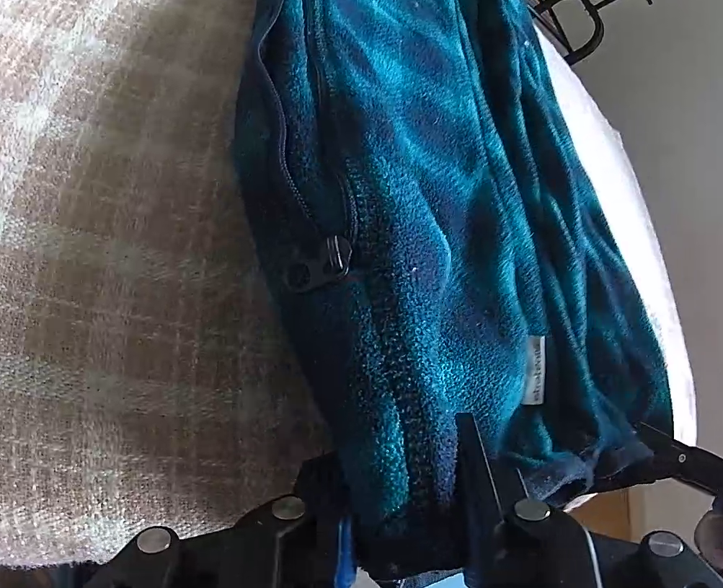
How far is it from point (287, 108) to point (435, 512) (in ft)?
0.376

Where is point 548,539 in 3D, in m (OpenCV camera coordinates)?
(0.031, 0.042, 0.062)

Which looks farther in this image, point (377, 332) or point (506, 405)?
point (506, 405)

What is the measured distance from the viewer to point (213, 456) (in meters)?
0.125

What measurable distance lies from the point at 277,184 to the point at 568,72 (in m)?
0.700

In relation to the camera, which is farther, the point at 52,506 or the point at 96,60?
the point at 96,60

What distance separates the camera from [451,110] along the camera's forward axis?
0.186 meters

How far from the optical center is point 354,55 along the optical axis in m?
0.153

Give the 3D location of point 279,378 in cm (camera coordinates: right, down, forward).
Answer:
(-2.8, 2.8, 14.8)

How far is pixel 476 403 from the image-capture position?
0.132 m

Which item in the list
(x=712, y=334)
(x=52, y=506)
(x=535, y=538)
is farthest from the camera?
(x=712, y=334)

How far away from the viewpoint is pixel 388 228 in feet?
0.351

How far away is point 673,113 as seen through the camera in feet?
3.640

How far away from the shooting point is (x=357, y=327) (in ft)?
0.318

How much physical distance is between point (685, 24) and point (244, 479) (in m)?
1.846

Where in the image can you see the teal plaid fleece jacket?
(428, 203)

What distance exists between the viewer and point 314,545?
0.072 meters

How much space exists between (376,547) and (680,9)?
1907 millimetres
